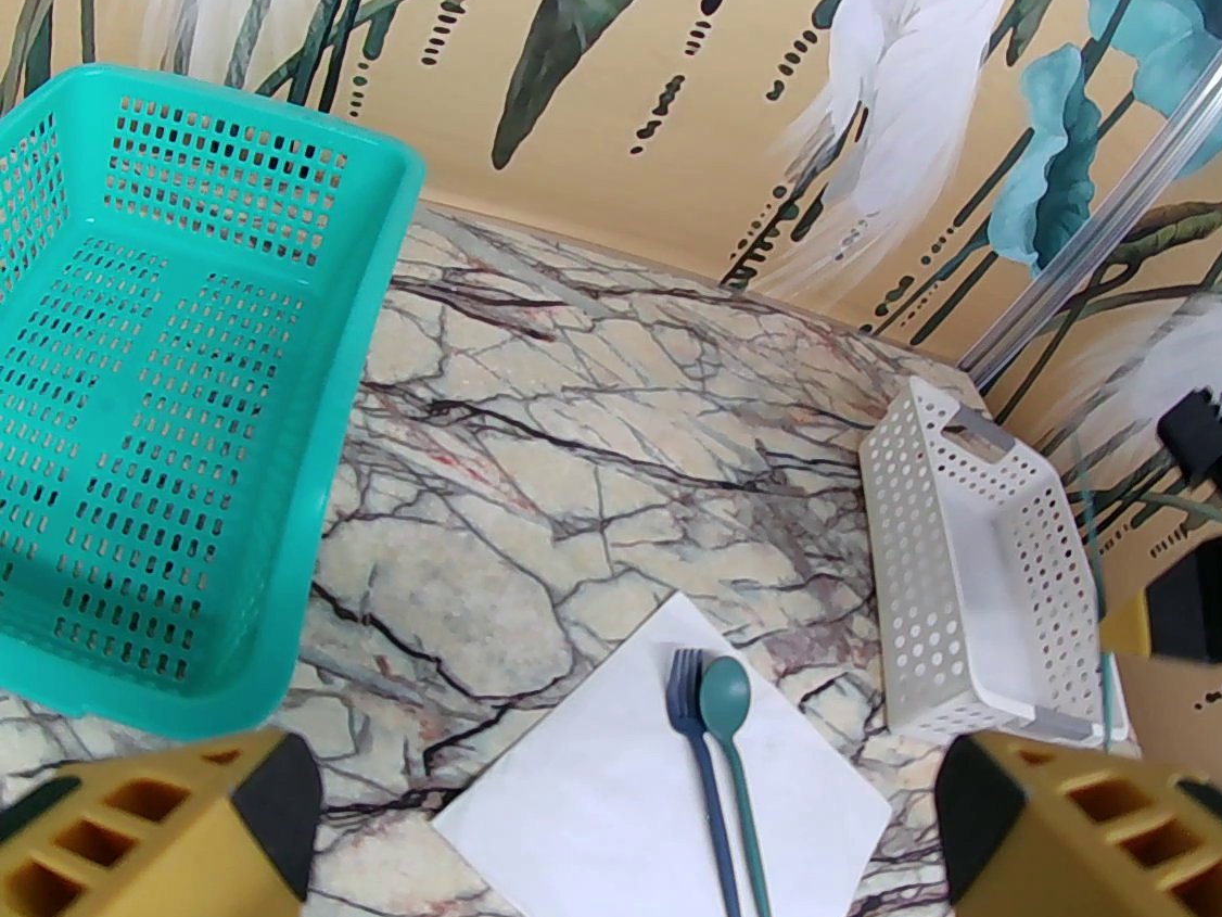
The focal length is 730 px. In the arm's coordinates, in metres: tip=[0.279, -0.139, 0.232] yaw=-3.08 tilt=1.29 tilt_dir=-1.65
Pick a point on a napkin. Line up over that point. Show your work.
Napkin: at (587, 847)
Spot straight below the gripper: (364, 892)
Offset right in the image ≈ 0.098 m
Offset up in the image ≈ 0.035 m
Image right, in the arm's axes = (cos(yaw), sin(yaw)) = (cos(-3.08), sin(-3.08)) = (-0.998, -0.062)
Image up, in the arm's axes = (-sin(yaw), cos(yaw)) = (0.062, -0.998)
Move = offset right × image right + offset up × image up = 0.098 × (-0.998, -0.062) + 0.035 × (0.062, -0.998) = (-0.096, -0.041) m
Target = tip + move = (0.279, -0.139) + (-0.096, -0.041) = (0.183, -0.180) m
Distance to move = √((-0.096)² + (-0.041)²) = 0.104 m
Lined up before the move (within 0.02 m)? 0.104 ≥ 0.02, so no
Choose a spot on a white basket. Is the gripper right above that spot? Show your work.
White basket: at (933, 565)
Spot straight below the gripper: (364, 892)
Offset right in the image ≈ 0.318 m
Offset up in the image ≈ 0.207 m
Image right, in the arm's axes = (cos(yaw), sin(yaw)) = (cos(-3.08), sin(-3.08)) = (-0.998, -0.062)
Image up, in the arm's axes = (-sin(yaw), cos(yaw)) = (0.062, -0.998)
Move = offset right × image right + offset up × image up = 0.318 × (-0.998, -0.062) + 0.207 × (0.062, -0.998) = (-0.305, -0.226) m
Target = tip + move = (0.279, -0.139) + (-0.305, -0.226) = (-0.026, -0.365) m
Distance to move = √((-0.305)² + (-0.226)²) = 0.380 m
Lined up (within 0.02 m)? 0.380 ≥ 0.02, so no
